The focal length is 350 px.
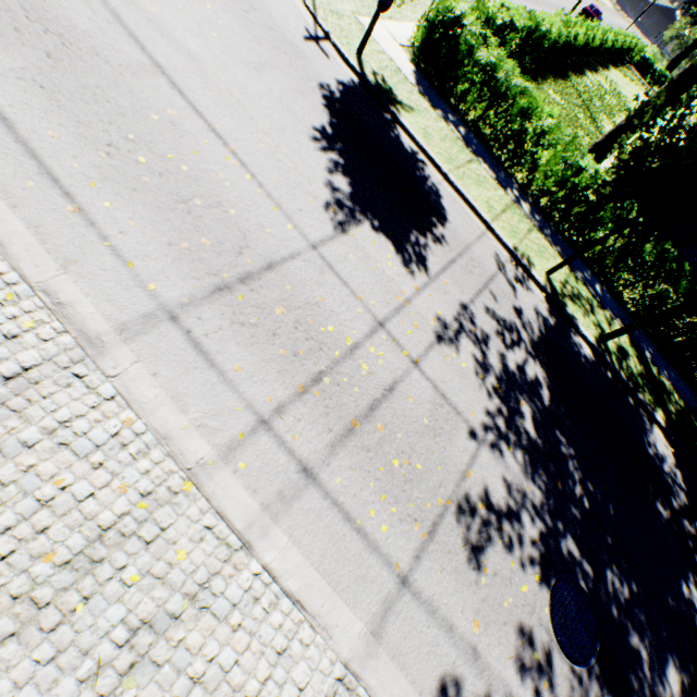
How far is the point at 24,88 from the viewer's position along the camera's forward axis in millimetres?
4746

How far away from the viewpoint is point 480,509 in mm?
5492

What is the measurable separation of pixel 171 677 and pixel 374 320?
16.2ft

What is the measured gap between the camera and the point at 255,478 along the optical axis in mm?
4121

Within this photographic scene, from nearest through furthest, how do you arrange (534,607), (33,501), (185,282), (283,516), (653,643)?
1. (33,501)
2. (283,516)
3. (185,282)
4. (534,607)
5. (653,643)

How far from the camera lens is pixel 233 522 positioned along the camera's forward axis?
3.84 metres

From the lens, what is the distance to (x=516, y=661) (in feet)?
15.6

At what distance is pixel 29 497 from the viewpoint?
10.3 feet

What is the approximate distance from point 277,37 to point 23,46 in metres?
5.35

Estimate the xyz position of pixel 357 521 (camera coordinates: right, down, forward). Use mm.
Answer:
(119, 2227, 4496)

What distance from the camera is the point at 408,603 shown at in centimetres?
438

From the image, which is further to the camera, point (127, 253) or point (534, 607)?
point (534, 607)

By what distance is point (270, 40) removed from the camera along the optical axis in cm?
809

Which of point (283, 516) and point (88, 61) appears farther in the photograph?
point (88, 61)

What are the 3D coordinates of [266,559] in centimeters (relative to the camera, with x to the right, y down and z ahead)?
(-91, 232, 384)

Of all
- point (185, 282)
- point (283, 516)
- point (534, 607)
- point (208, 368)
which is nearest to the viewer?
point (283, 516)

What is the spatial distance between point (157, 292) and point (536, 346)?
7.80 m

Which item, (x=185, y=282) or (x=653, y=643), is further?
(x=653, y=643)

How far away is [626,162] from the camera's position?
7.35 m

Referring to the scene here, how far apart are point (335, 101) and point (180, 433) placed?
8.34 metres

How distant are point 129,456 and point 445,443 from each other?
14.5 ft

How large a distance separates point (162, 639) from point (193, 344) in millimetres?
2978

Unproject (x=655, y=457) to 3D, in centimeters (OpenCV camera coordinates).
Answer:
(761, 272, 866)
